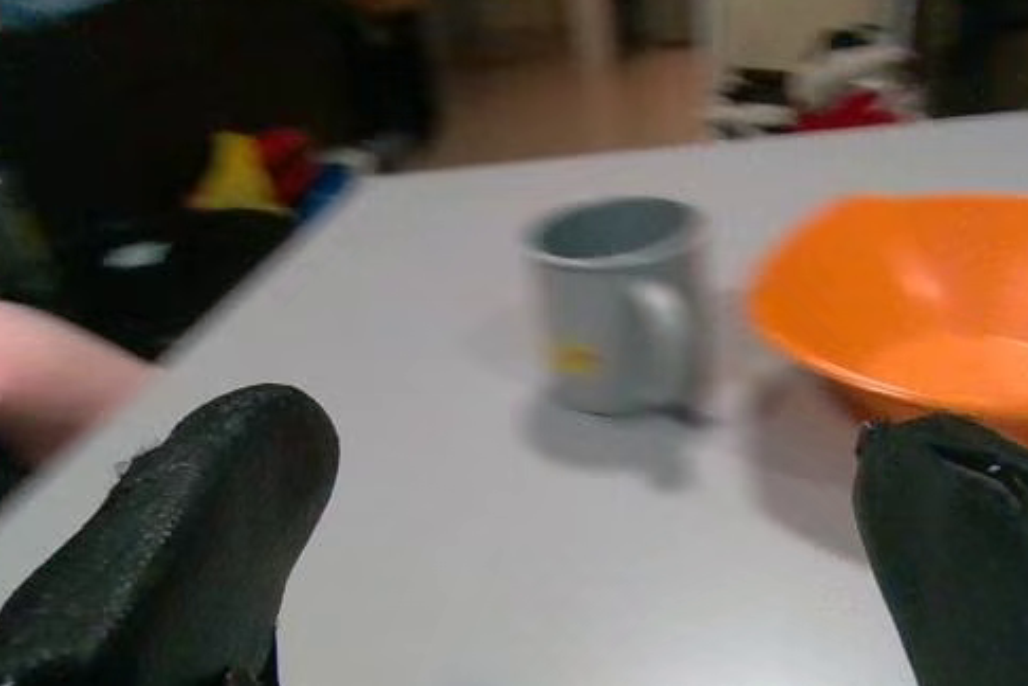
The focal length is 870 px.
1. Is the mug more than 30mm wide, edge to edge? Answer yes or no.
yes
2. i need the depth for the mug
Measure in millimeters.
360mm
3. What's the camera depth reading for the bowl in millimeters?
394mm
